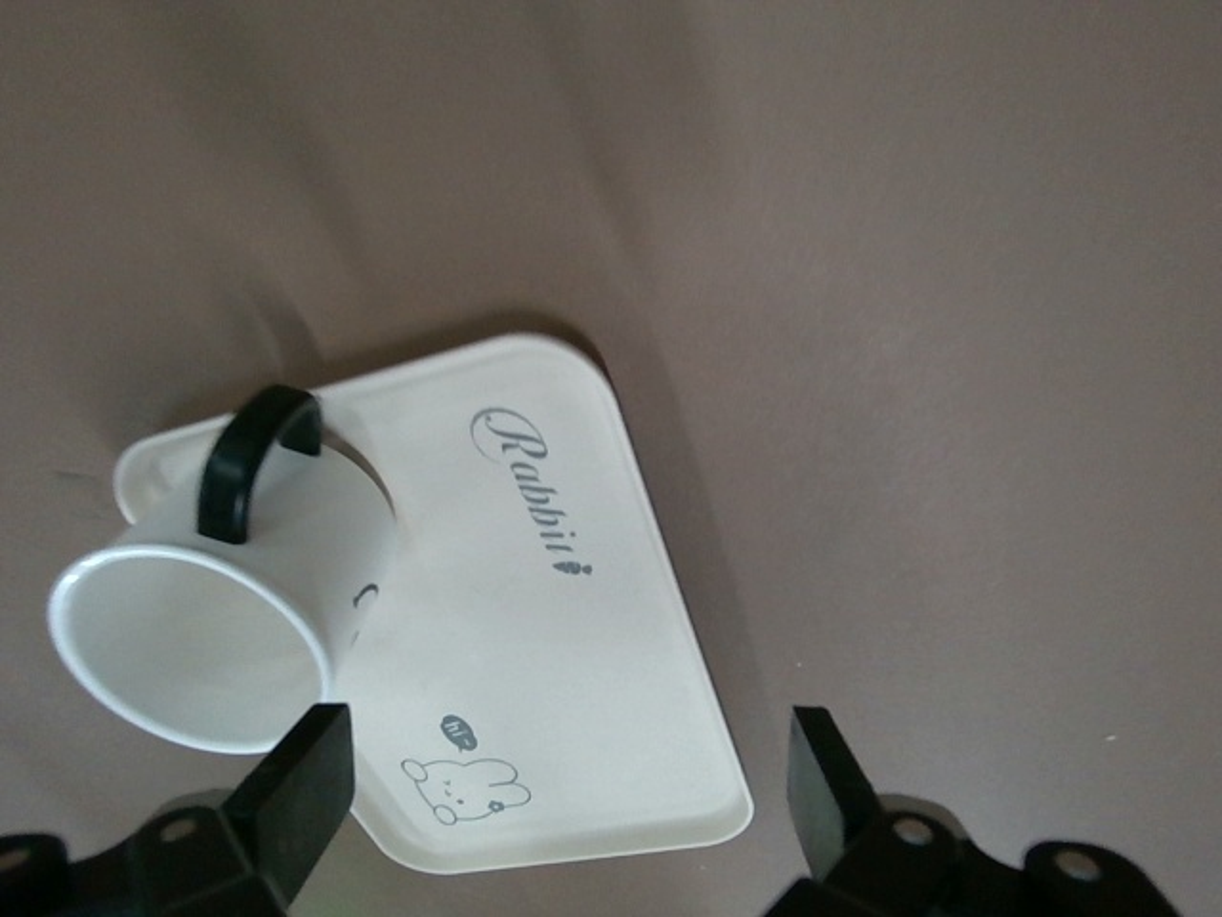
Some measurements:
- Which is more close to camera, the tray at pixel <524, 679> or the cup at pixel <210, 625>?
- The cup
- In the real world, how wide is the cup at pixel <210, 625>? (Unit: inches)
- 3.4 inches
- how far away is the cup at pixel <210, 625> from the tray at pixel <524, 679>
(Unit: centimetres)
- 14.2 centimetres
